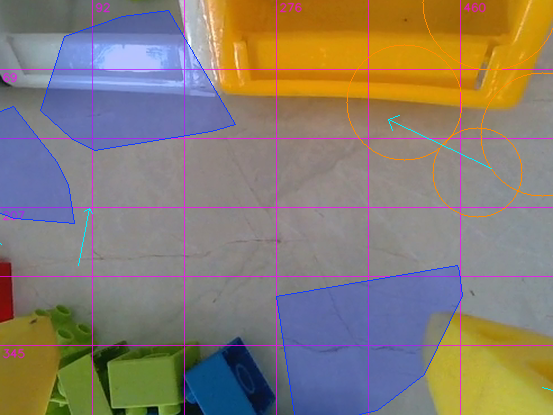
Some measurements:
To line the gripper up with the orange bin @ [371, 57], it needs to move 53 mm to the right.
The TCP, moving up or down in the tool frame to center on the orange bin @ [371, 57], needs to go 36 mm up.
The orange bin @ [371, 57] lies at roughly 173 mm from the camera.
